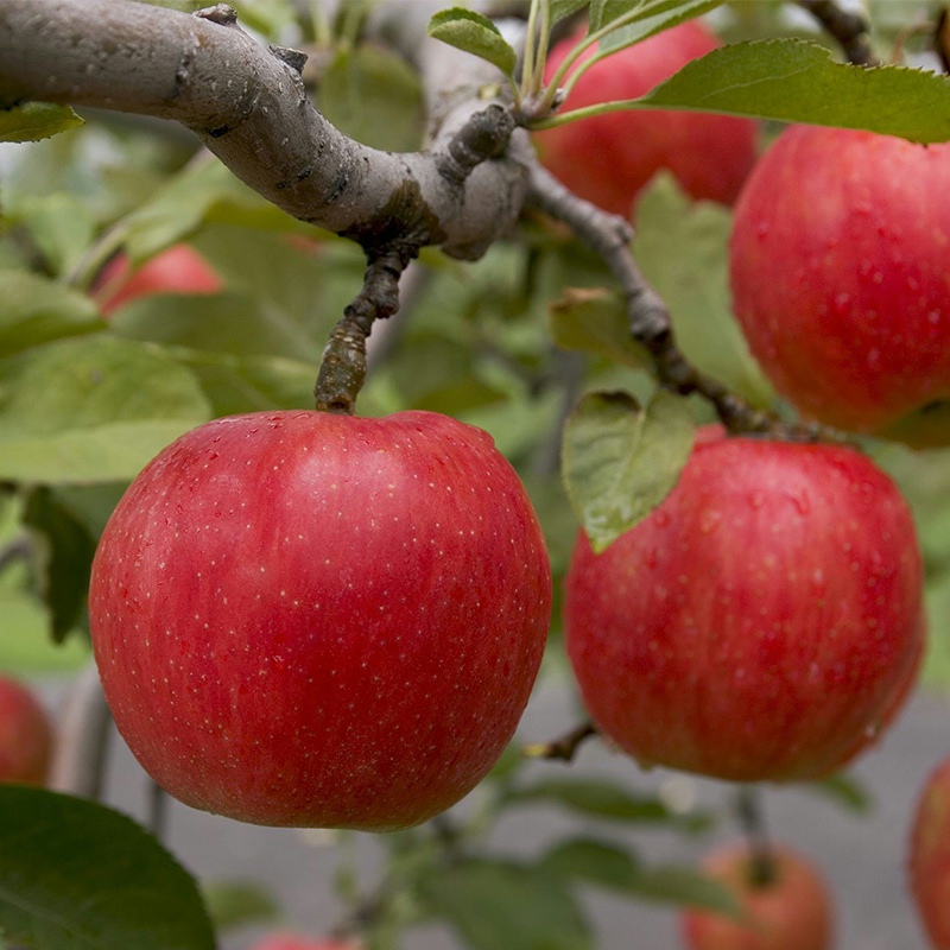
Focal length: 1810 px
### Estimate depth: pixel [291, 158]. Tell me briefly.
About 319 mm from the camera.

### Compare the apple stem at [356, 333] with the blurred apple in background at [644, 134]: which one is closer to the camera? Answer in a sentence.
The apple stem is nearer the lens.

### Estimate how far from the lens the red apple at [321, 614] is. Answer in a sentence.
The depth is 325 mm.

